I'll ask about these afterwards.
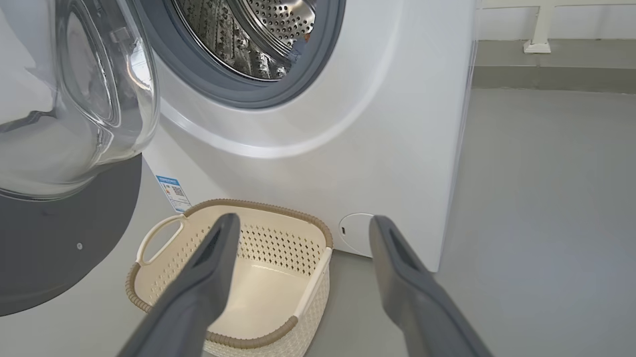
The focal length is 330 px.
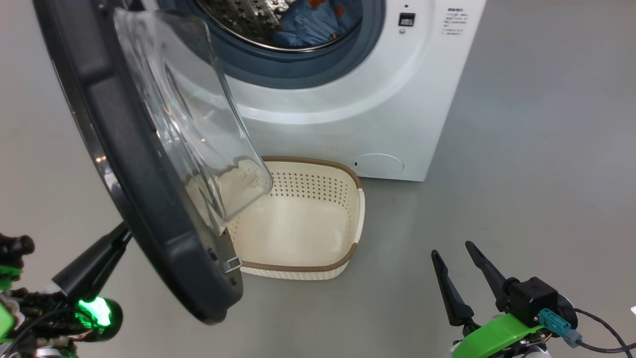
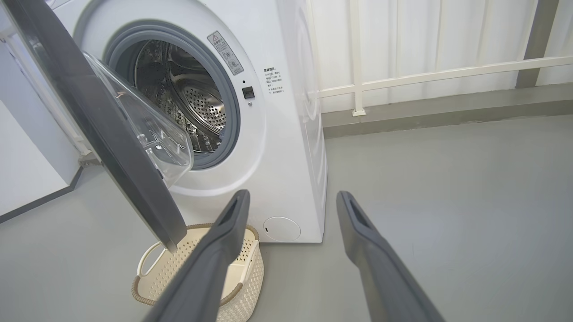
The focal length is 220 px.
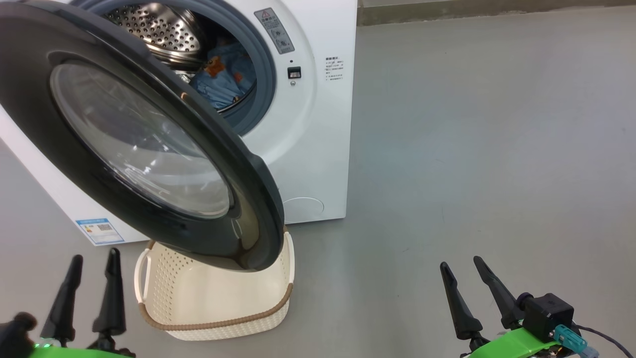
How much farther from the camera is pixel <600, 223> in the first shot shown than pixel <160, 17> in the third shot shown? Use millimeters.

188 mm

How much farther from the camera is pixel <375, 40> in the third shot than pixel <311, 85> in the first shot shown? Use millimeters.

617 mm

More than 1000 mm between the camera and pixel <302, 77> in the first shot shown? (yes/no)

no

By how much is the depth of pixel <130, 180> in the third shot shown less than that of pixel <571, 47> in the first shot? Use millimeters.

756 mm

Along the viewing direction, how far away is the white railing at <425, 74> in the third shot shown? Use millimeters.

1065 mm

